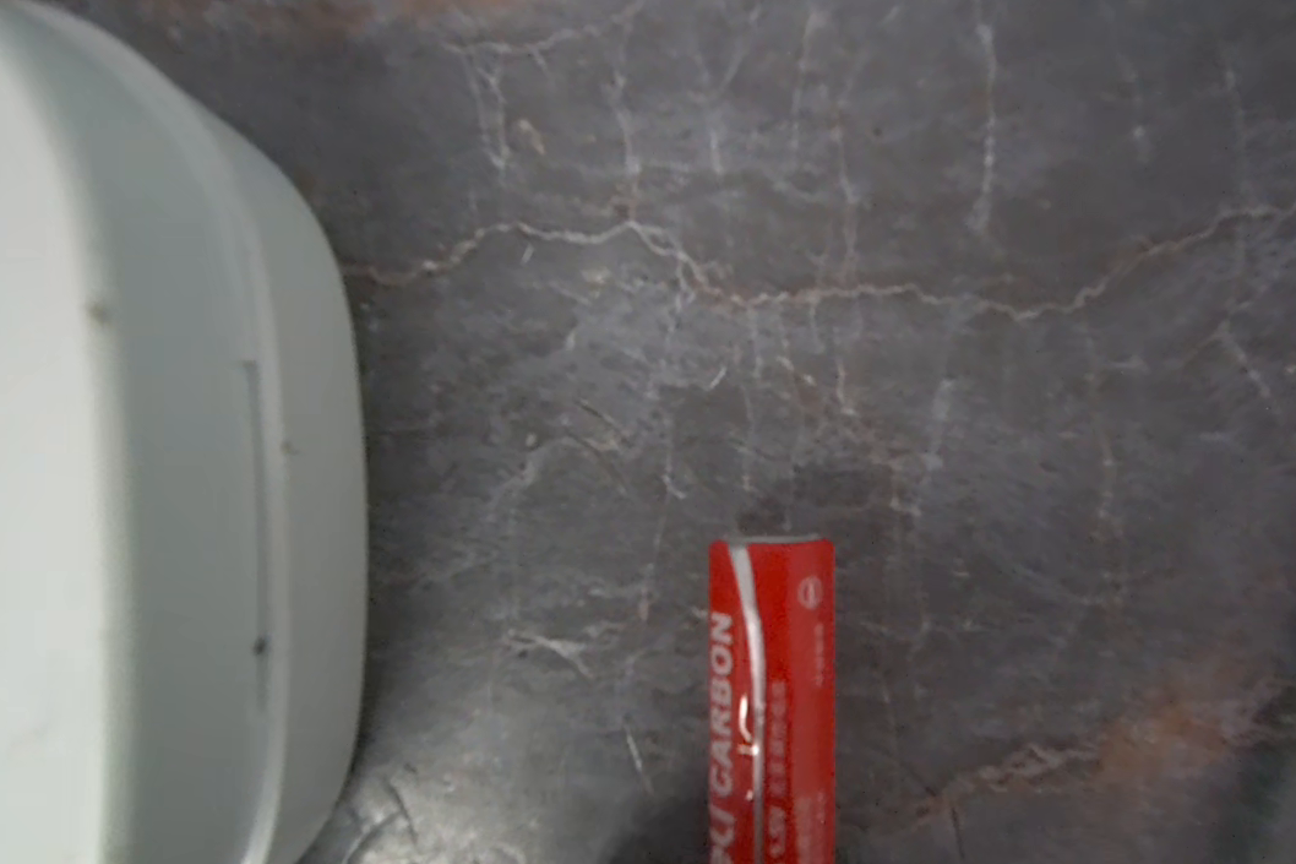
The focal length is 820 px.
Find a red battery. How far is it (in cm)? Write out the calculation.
Location: (764, 631)
Edge pixels: (708, 784), (834, 783)
Span in pixels = √((834 − 708)² + (784 − 783)²) = 126 px
Real span ≈ 1.4 cm
Distance = focal length × real span / span in pixels = 820 × 1.4 / 126 = 9.1 cm
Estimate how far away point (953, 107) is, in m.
0.09
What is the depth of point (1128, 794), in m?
0.10
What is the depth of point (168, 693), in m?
0.07
